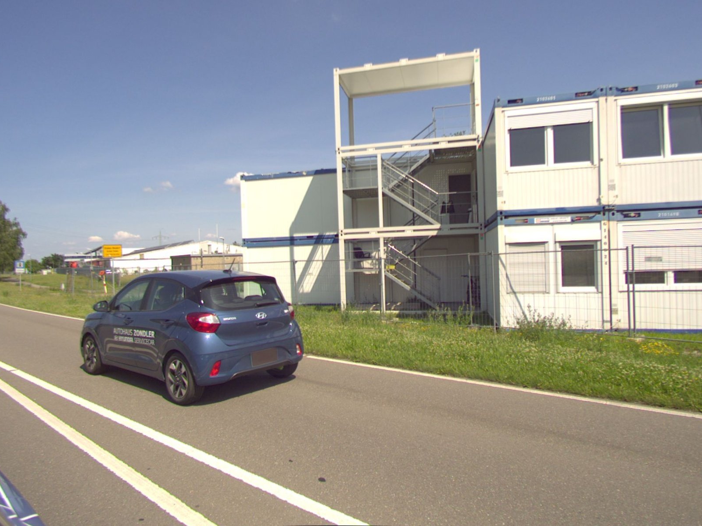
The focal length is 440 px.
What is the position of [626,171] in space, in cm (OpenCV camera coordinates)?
(635, -205, 1023)

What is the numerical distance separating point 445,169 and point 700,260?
8827 millimetres

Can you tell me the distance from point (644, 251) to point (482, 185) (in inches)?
207

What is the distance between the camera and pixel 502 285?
1074 centimetres

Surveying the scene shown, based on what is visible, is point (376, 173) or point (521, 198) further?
point (376, 173)

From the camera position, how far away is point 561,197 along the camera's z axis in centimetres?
1049

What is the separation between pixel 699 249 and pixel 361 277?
35.1ft

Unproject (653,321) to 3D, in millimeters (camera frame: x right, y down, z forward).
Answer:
(6890, 1298, 10124)

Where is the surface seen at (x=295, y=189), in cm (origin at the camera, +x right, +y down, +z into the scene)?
(-233, -298, 1819)

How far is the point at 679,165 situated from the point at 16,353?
1416cm

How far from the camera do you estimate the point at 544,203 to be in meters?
10.6

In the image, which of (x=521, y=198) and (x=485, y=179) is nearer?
(x=521, y=198)

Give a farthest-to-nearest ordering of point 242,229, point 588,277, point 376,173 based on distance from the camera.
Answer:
point 242,229
point 376,173
point 588,277

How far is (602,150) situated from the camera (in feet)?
33.7

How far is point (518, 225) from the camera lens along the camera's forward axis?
1066 cm

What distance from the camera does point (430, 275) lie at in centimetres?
1709

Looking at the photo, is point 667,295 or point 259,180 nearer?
point 667,295

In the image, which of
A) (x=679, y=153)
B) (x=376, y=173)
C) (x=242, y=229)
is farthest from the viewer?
(x=242, y=229)

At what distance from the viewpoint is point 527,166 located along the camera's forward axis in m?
10.6

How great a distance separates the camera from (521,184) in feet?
35.0

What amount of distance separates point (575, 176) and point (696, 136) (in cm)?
340

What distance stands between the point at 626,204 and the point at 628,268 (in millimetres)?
1962

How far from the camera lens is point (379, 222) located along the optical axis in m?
17.5
